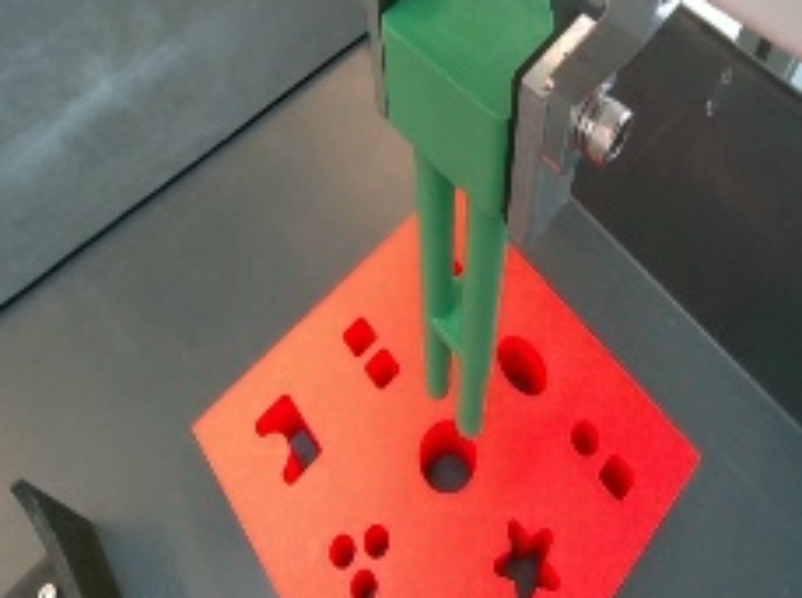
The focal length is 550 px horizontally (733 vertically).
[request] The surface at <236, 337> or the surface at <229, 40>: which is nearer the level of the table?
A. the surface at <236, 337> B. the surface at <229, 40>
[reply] A
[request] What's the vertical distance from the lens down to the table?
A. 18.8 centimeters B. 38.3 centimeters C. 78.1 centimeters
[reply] B
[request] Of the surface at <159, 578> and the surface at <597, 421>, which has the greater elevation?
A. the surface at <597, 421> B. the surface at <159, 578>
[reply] A
